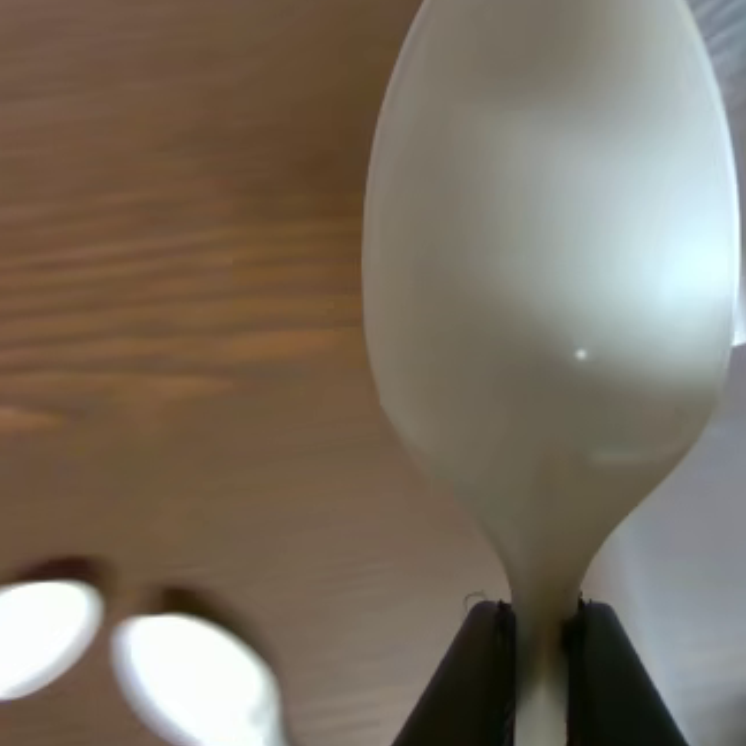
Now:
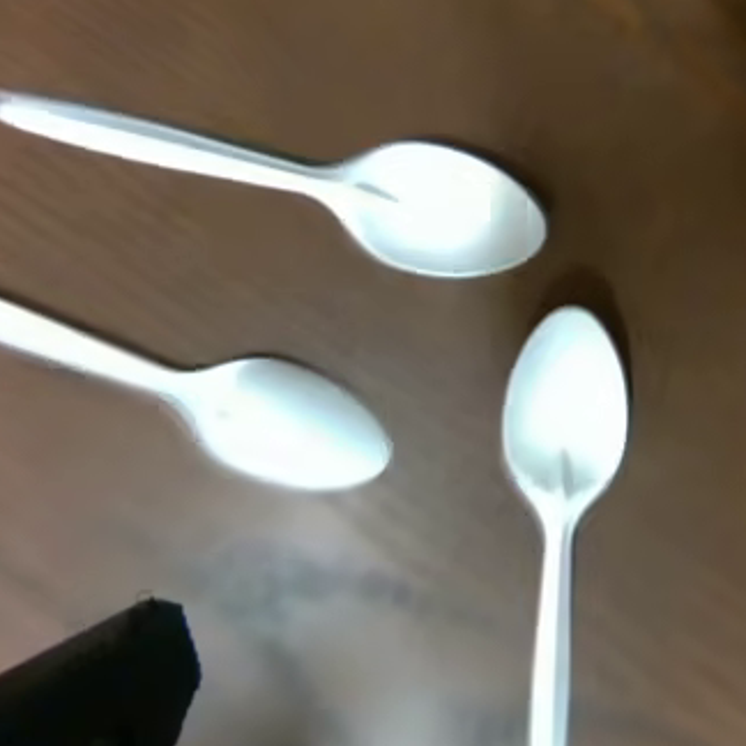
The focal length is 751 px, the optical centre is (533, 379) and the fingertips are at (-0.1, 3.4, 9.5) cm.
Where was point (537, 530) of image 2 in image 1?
out of view
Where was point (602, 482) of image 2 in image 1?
[268, 710]
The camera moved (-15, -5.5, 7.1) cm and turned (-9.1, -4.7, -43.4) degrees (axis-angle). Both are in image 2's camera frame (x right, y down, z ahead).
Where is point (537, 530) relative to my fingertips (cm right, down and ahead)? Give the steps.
Same point in image 1: out of view, so can't triangulate
Estimated depth ~ 23.8 cm
Right of the camera = (x - centre x) * depth / focal length = (537 - 533) * 23.8 / 751 = 0.1 cm
Down from the camera = (y - centre y) * depth / focal length = (530 - 379) * 23.8 / 751 = 4.8 cm
From the fingertips = (right, down, depth) - fingertips = (0.1, 4.8, 23.8) - (-0.1, 3.4, 9.5) = (0.2, 1.4, 14.3) cm
Between the fingers? no
